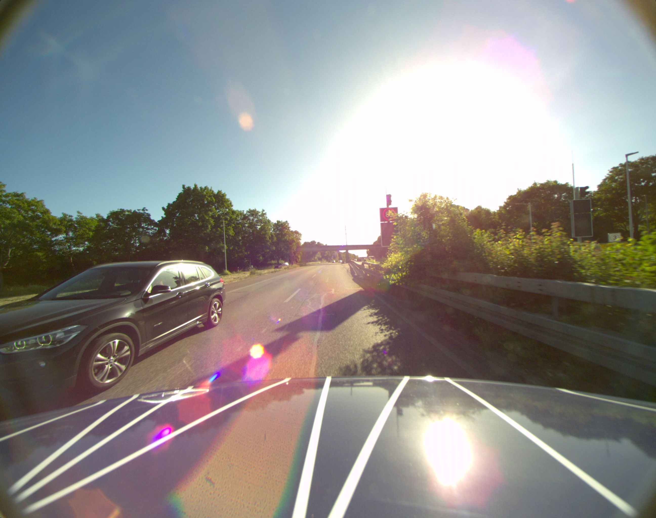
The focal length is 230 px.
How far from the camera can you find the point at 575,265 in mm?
3072

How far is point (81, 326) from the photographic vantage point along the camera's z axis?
9.21 feet

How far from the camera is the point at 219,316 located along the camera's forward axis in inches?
227

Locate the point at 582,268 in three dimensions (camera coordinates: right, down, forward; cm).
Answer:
(355, 10, 323)

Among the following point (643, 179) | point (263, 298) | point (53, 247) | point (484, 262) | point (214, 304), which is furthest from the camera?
point (643, 179)

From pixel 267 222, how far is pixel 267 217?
1657 mm

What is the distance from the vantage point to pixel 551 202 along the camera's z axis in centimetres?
4831

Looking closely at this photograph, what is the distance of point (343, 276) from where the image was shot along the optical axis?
70.9ft

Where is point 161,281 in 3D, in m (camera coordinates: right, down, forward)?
(-4.25, 0.50, 5.85)

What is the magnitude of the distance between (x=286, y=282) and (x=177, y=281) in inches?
505

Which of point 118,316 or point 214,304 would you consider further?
point 214,304

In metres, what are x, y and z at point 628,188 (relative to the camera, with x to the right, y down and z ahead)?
(55.70, -13.52, 42.85)

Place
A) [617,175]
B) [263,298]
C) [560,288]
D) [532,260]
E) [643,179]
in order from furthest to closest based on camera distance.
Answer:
1. [617,175]
2. [643,179]
3. [263,298]
4. [532,260]
5. [560,288]

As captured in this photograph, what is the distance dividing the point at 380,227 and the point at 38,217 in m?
45.4

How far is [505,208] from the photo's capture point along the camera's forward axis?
59153 millimetres

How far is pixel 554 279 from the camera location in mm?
3031

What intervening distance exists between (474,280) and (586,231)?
19.5m

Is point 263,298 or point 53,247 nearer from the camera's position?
point 263,298

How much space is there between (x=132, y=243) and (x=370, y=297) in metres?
37.5

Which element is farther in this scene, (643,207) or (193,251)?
(643,207)

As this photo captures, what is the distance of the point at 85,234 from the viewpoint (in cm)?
3646

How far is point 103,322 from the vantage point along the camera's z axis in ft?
9.51

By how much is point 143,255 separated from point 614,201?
283 ft
